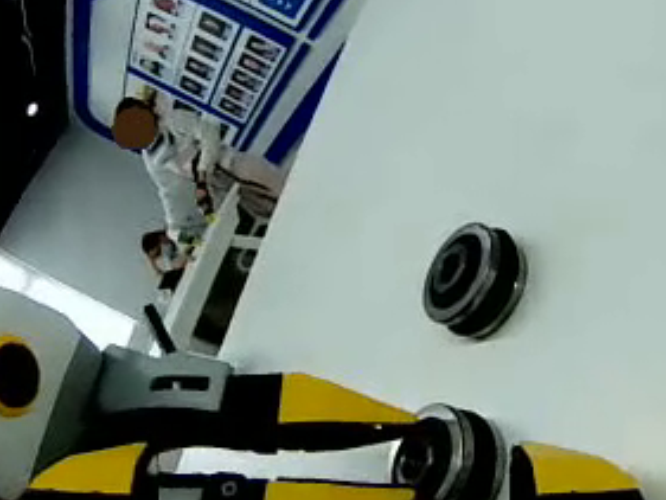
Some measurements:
| the metal wheel at pixel (453, 468) depth estimate | 13.7 cm |
| the surface at (451, 95) distance from lens | 32.5 cm |
| camera range to the surface at (133, 212) | 415.9 cm |
| distance between the surface at (496, 465) and the metal wheel at pixel (453, 468) | 1.4 cm |
| depth of the surface at (200, 264) | 204.7 cm |
| depth excess of the surface at (278, 67) over the surface at (399, 98) | 257.6 cm |
| more distant of the surface at (496, 465) / the surface at (349, 50) | The surface at (349, 50) |
